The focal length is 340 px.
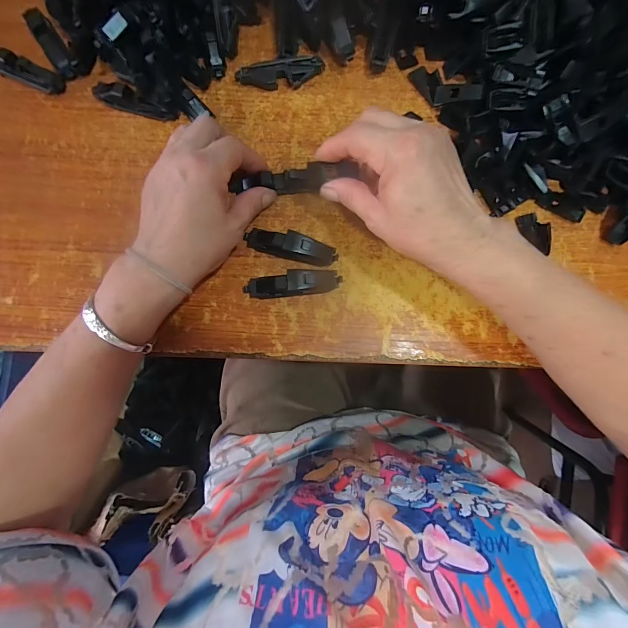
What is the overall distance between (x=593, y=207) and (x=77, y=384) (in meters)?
0.452

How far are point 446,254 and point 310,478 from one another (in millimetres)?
227

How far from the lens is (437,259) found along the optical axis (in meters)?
0.225

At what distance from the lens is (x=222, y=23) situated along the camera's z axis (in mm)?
320

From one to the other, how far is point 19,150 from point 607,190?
1.792ft

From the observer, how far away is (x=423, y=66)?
1.097 feet

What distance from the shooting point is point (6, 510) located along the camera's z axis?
22.1 cm

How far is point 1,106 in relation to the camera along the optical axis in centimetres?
32.3

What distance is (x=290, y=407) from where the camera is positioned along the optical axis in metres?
0.415

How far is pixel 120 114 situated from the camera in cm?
32.3

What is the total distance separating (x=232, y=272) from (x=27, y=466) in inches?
7.80

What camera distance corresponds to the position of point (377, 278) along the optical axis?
0.309m

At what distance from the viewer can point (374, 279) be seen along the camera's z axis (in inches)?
12.15

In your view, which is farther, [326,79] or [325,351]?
[326,79]

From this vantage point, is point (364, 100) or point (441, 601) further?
point (364, 100)

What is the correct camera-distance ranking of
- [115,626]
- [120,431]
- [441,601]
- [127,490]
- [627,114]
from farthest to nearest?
[120,431], [127,490], [627,114], [115,626], [441,601]

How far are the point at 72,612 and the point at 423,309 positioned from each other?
311 millimetres

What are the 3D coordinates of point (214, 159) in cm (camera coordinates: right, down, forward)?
(-7.1, -11.0, 24.3)

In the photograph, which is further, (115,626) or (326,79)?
(326,79)

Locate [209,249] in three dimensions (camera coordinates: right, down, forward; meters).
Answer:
(-0.078, -0.048, 0.255)

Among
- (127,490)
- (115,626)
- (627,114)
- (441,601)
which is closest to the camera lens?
(441,601)

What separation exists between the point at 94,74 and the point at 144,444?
0.704 metres

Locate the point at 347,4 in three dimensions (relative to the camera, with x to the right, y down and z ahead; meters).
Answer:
(0.032, -0.289, 0.320)
